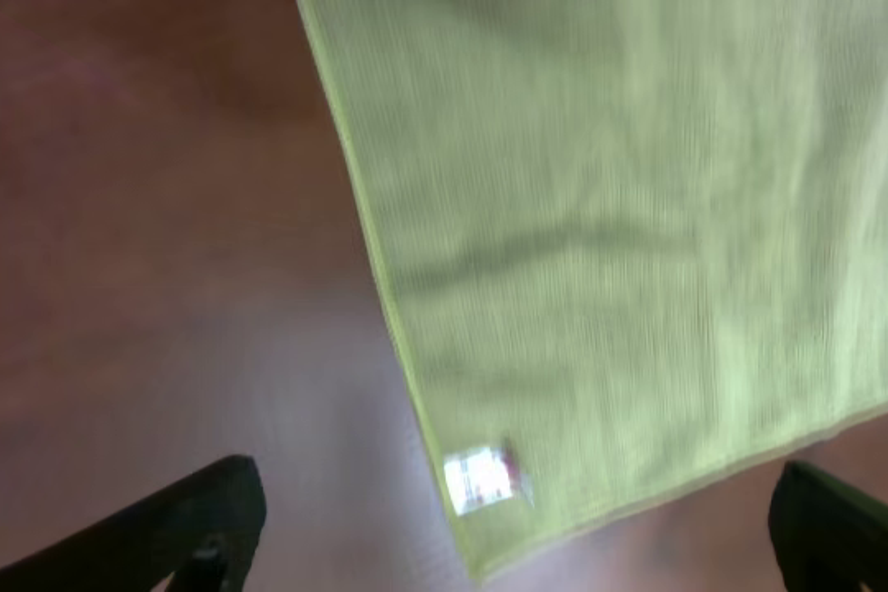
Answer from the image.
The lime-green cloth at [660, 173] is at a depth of twenty-three centimetres.
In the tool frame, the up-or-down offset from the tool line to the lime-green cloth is two centimetres up.
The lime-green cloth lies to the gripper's right.
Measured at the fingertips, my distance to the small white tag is sixteen centimetres.
